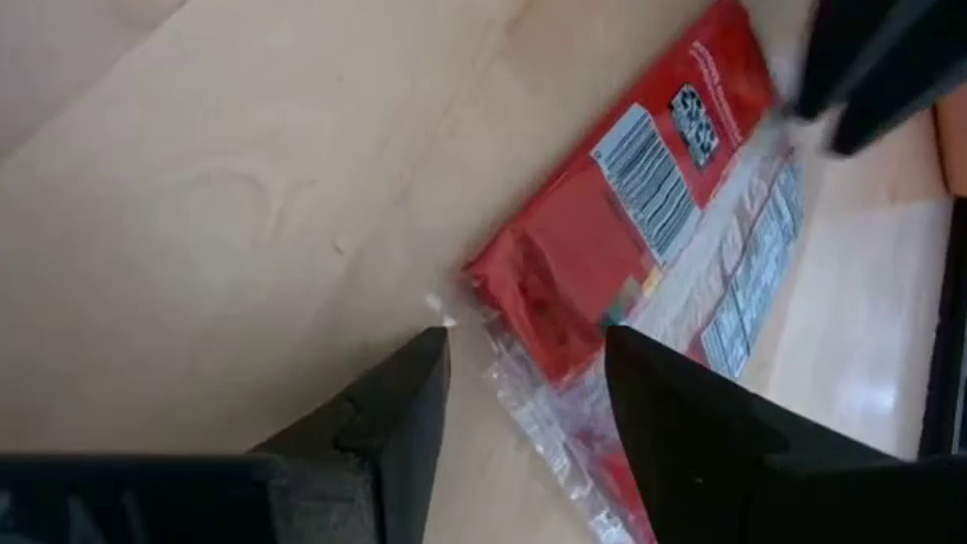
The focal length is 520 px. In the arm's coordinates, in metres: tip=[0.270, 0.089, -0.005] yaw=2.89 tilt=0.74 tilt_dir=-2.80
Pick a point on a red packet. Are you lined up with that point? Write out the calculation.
Red packet: at (570, 265)
Going straight down, the gripper lands at: (519, 344)
Offset right in the picture ≈ 0.016 m
Offset up in the picture ≈ 0.018 m
Picture right, in the arm's axes = (cos(yaw), sin(yaw)) = (cos(2.89), sin(2.89)) = (-0.969, 0.249)
Picture up, in the arm's axes = (-sin(yaw), cos(yaw)) = (-0.249, -0.969)
Move = offset right · picture right + offset up · picture up = 0.016 · (-0.969, 0.249) + 0.018 · (-0.249, -0.969) = (-0.020, -0.013) m
Goal = tip + move = (0.270, 0.089) + (-0.020, -0.013) = (0.250, 0.076) m
Distance to move = √((-0.020)² + (-0.013)²) = 0.024 m
Lined up (within 0.02 m)? 0.024 ≥ 0.02, so no
